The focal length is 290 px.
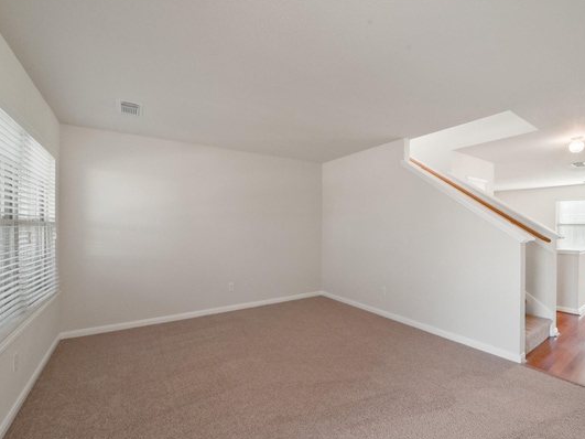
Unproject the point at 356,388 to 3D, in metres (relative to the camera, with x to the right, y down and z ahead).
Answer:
(0.52, 1.34, 2.25)

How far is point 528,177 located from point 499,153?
308 centimetres

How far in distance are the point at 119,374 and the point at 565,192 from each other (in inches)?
431

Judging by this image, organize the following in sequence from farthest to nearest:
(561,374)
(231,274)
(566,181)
1. (566,181)
2. (231,274)
3. (561,374)

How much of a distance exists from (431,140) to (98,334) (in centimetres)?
547

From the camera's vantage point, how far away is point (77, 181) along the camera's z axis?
3519 mm

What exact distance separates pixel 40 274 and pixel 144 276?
1229 mm

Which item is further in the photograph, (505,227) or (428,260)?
(428,260)

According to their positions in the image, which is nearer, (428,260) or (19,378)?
(19,378)

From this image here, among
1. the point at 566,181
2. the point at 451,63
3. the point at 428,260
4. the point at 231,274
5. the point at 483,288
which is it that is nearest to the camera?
the point at 451,63

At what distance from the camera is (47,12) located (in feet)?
5.46

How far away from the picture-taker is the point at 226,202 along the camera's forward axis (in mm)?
4416

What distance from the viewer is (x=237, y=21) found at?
1653mm

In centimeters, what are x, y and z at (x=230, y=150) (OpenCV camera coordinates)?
(-91, -104, 445)

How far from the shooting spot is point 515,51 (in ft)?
5.81

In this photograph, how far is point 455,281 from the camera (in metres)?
3.16

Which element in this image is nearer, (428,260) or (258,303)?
(428,260)

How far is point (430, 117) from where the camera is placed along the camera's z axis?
295 centimetres

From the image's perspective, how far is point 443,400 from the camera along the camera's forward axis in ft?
6.72

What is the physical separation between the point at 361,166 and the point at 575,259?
132 inches

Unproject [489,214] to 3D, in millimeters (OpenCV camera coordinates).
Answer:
(2108, -52, 2890)

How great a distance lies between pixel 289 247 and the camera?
4.96m

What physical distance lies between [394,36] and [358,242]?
3.18 metres
